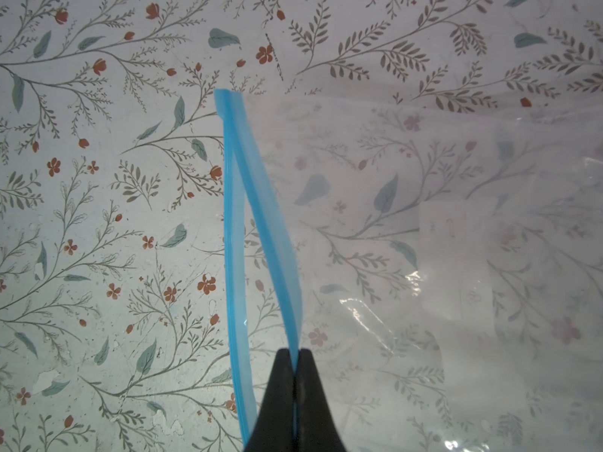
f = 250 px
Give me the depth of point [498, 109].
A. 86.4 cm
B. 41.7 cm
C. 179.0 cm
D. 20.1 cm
D
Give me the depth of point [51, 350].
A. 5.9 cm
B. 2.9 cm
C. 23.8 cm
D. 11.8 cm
C
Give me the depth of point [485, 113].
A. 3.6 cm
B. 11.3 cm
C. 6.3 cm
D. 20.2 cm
D
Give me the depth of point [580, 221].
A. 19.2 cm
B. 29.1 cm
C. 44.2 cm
A
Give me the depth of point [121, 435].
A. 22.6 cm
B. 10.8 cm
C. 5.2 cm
A
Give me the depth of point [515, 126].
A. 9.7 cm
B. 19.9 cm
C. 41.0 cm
B
